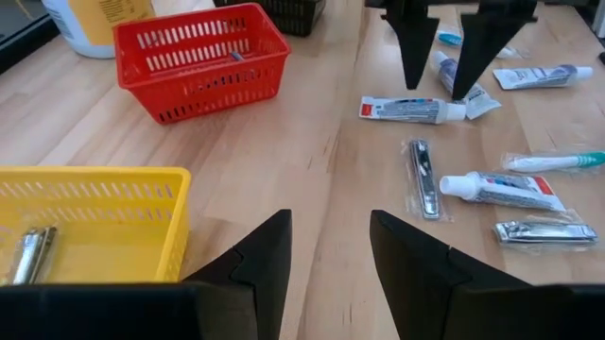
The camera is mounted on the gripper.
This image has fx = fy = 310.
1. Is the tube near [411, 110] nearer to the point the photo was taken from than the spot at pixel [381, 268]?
No.
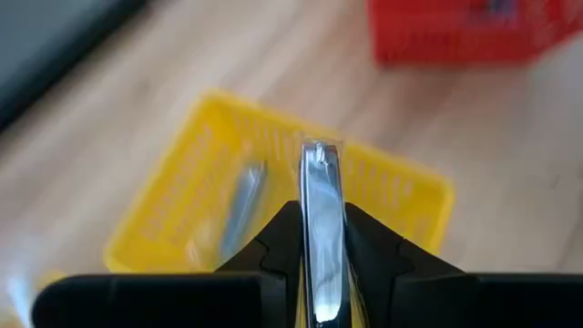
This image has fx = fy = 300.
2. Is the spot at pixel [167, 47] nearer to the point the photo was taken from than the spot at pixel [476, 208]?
No.
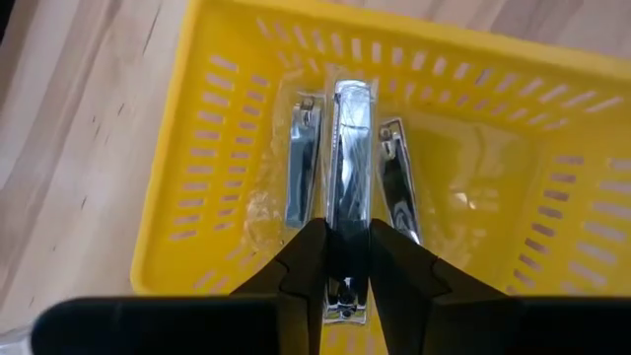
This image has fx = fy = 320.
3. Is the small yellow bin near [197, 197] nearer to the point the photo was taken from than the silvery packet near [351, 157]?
No.
